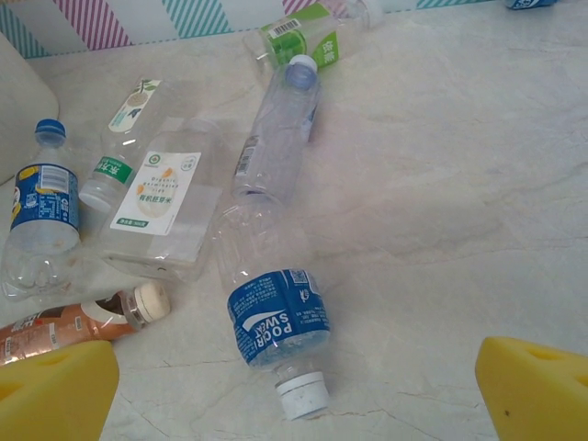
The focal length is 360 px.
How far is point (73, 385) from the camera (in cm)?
7.6
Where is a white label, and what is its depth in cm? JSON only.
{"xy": [152, 202], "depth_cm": 31.7}
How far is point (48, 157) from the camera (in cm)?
44.0
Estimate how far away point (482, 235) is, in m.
0.289
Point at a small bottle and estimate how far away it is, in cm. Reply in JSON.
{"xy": [39, 259], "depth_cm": 31.3}
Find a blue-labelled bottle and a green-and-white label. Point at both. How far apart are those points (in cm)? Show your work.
Blue-labelled bottle: at (277, 308), depth ≈ 23.2 cm
Green-and-white label: at (303, 32), depth ≈ 38.6 cm
Offset in the image plane ≈ 26.0 cm
Depth offset = 38.6 - 23.2 = 15.4 cm
Distance = √(offset in the image plane² + depth offset²) = √(26.0² + 15.4²) = 30.2 cm
